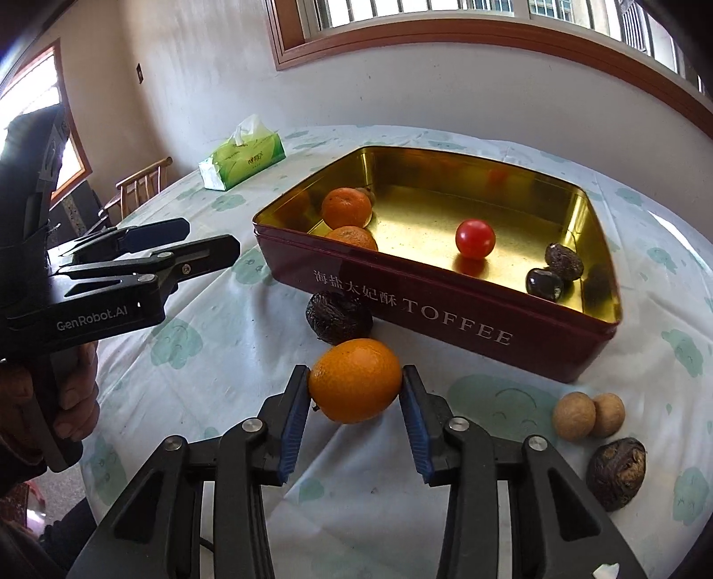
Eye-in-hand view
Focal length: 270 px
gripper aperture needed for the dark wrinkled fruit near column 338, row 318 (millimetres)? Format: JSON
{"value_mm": 37}
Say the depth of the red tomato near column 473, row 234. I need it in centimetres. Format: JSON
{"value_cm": 17.6}
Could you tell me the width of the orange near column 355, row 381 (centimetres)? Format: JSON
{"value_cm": 3.7}
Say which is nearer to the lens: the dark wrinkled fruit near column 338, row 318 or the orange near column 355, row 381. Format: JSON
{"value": "orange"}
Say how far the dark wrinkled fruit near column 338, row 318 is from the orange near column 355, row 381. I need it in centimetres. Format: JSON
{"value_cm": 4.6}
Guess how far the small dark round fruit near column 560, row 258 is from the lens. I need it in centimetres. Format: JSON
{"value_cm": 15.0}
